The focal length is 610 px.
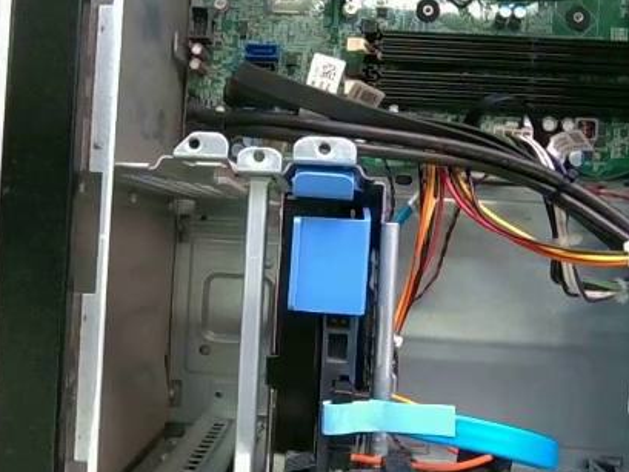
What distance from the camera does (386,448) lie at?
0.571 feet

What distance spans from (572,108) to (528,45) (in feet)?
0.12

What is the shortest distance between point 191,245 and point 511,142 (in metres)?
0.17

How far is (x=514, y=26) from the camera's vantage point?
11.95 inches

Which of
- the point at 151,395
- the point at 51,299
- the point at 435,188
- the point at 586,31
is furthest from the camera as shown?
the point at 586,31

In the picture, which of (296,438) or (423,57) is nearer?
(296,438)

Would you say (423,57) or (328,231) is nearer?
(328,231)

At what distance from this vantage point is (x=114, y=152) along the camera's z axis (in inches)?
6.32

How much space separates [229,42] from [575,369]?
0.808ft

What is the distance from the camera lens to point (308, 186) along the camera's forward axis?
16.4 cm

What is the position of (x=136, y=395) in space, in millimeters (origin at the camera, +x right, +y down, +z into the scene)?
(-75, 67, 255)

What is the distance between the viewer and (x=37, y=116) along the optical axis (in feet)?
0.50

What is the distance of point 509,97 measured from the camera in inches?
11.55

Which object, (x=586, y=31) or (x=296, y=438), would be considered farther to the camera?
(x=586, y=31)

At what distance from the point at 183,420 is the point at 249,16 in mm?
212

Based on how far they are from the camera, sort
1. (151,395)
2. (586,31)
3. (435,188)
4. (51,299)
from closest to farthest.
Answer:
(51,299) → (435,188) → (151,395) → (586,31)

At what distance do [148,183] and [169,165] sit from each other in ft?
0.21

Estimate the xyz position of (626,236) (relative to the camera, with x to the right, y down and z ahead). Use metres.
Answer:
(0.117, 0.000, 0.227)

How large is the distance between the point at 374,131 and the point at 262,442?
0.12 meters

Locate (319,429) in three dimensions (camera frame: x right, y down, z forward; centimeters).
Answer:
(0.1, 5.2, 16.3)

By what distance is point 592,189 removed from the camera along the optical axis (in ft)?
0.94

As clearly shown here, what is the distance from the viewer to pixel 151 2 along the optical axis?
0.24m

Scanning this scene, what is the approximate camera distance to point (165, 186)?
0.25 meters
